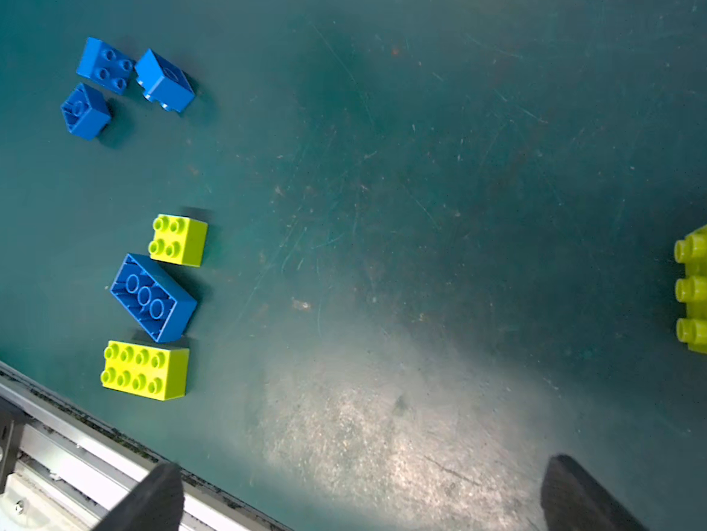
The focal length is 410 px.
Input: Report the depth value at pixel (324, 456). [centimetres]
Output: Depth: 24.5 cm.
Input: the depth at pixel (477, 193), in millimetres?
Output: About 225 mm.
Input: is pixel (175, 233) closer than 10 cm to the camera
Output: Nope.
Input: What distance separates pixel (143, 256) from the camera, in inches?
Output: 12.0 in.
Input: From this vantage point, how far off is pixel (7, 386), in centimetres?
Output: Close to 36.7 cm.
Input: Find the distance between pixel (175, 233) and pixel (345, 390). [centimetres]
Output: It's about 15.4 cm.
